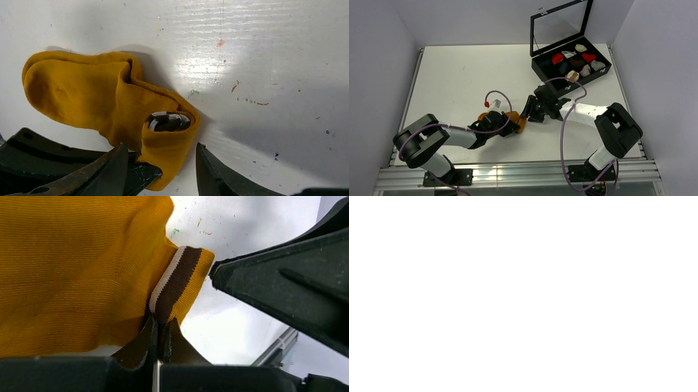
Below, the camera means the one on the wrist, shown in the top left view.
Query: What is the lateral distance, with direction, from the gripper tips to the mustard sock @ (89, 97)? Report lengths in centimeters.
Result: That's 7.5 cm to the left.
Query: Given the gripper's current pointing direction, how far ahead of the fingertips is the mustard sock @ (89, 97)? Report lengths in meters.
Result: Something like 0.081 m.
